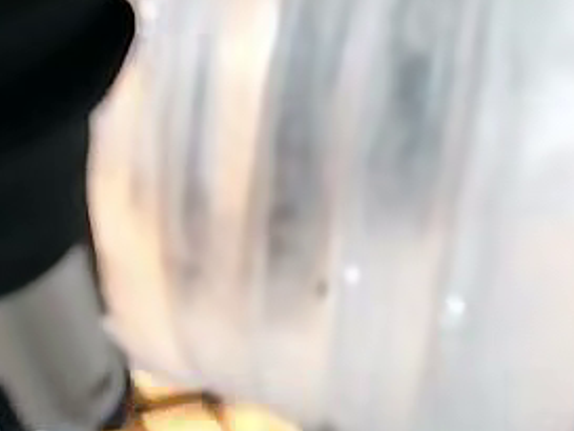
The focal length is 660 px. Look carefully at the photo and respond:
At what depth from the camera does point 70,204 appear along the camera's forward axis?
0.077 m

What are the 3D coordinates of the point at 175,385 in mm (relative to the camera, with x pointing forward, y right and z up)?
(121, -21, -32)

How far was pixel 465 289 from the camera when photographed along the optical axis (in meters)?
0.105

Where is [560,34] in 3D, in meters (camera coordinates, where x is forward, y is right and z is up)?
(0.100, 0.038, 0.025)

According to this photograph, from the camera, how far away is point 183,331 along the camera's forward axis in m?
0.111

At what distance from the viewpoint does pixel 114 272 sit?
0.368 ft

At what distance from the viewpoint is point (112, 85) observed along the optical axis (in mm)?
72

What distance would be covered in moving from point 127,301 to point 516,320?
0.062 m

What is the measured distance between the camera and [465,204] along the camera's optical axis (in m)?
0.103

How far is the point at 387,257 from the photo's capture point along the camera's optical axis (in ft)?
0.360

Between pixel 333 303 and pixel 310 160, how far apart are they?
0.078ft

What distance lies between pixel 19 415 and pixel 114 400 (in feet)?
0.062

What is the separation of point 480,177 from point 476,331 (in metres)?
0.024

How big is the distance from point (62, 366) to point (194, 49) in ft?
0.172

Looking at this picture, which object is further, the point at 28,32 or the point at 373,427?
the point at 373,427

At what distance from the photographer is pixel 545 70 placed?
99 millimetres

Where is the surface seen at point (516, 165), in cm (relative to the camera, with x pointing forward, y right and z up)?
(10.1, 3.2, 0.7)

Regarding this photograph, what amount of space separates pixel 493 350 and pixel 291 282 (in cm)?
3.3

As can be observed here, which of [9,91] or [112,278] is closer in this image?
[9,91]

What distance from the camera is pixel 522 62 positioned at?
99mm

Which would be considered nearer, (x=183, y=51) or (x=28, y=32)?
(x=28, y=32)
